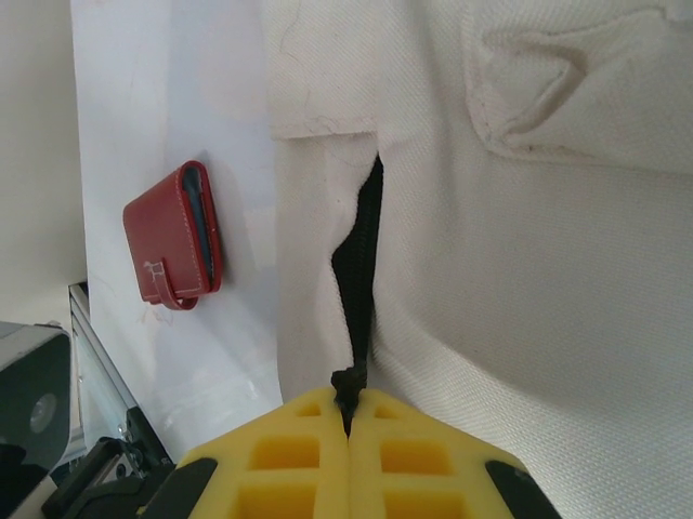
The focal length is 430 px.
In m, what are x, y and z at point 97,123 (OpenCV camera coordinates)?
(-0.208, -0.114, 0.357)

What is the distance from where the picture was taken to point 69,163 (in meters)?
0.476

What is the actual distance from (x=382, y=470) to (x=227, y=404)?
24.1cm

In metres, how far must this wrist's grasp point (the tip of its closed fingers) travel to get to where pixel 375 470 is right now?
0.033

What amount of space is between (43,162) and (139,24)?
277mm

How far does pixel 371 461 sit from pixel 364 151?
0.321 feet

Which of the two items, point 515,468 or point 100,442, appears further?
point 100,442

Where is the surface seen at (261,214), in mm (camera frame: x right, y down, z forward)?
(-41, -22, 212)

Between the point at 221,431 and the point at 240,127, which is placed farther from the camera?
the point at 221,431

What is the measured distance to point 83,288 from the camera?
55.5cm

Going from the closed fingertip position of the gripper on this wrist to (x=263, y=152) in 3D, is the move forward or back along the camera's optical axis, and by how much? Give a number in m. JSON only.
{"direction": "forward", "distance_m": 0.107}

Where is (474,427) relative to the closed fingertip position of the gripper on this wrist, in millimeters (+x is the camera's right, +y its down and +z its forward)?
(37, 15, 29)

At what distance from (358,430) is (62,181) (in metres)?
0.535

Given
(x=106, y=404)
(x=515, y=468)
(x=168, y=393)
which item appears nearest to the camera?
(x=515, y=468)

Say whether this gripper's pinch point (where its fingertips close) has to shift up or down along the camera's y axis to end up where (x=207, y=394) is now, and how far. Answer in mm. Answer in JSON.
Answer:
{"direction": "down", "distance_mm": 63}

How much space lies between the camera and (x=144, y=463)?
42.3 cm

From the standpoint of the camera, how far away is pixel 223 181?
0.758 feet

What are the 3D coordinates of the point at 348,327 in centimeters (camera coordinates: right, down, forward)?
(0.2, 2.4, 14.8)

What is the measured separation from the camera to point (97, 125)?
1.177 feet

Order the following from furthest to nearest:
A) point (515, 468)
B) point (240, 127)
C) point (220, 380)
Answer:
point (220, 380)
point (240, 127)
point (515, 468)

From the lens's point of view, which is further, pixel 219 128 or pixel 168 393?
pixel 168 393

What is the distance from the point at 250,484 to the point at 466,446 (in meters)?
0.034

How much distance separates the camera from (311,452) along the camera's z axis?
0.072 metres

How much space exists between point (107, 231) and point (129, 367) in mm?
139

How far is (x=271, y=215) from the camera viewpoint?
0.206m

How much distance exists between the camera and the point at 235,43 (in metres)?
0.201

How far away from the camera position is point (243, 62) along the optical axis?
19.9 centimetres
